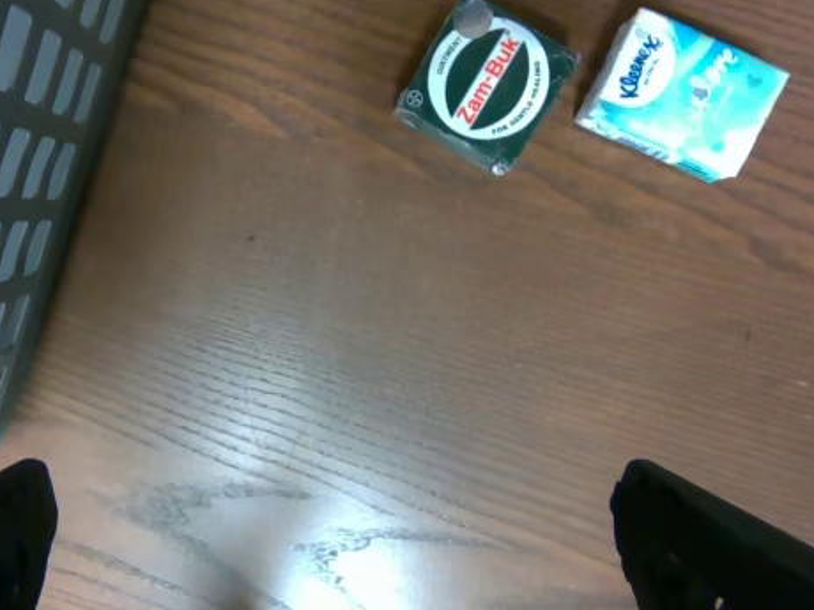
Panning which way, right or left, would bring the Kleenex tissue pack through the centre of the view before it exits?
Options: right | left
right

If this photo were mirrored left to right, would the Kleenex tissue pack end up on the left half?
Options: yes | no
yes

